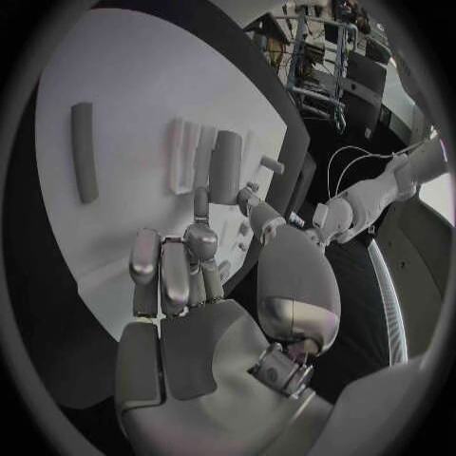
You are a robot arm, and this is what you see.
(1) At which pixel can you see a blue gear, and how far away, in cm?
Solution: This image doesn't seem to have a blue gear in it.
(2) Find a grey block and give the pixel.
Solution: (x=225, y=166)
